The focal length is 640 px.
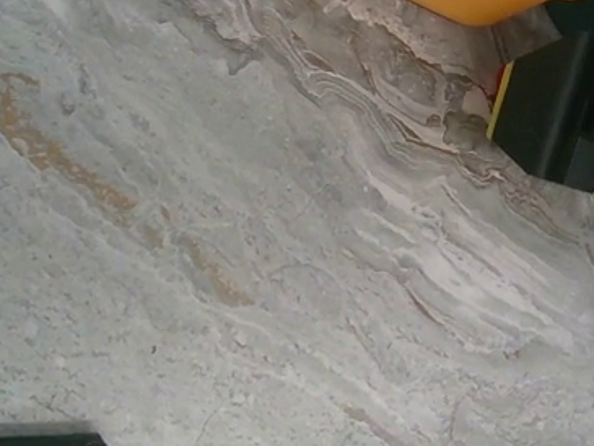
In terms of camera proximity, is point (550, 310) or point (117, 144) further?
point (550, 310)

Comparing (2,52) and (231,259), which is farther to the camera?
(231,259)

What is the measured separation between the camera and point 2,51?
215mm

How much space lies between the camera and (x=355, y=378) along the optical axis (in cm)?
25.7

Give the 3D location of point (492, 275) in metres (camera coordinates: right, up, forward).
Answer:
(0.096, -0.026, 0.305)

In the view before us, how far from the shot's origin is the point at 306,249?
10.08 inches

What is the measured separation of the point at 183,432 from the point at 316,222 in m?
0.095

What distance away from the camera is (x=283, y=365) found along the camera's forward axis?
24.2 cm

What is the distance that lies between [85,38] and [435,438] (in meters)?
0.209

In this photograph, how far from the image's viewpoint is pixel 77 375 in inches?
8.15

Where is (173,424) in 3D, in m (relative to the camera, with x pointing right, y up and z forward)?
(-0.041, -0.068, 0.218)

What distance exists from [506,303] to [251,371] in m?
0.141

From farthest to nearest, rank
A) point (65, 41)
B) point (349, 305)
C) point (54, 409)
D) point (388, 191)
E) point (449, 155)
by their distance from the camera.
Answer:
1. point (449, 155)
2. point (388, 191)
3. point (349, 305)
4. point (65, 41)
5. point (54, 409)

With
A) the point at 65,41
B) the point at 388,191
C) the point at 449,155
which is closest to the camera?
the point at 65,41

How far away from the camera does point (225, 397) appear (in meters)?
0.229

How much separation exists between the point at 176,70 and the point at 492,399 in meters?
0.200

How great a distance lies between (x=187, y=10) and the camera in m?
0.249

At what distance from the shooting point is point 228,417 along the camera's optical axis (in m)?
0.228

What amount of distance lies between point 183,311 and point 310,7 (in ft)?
0.463

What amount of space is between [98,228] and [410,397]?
144mm

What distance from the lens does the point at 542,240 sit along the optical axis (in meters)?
0.328

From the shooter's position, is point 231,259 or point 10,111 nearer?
point 10,111

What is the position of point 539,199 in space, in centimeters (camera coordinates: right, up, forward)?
(13.0, 1.3, 33.2)
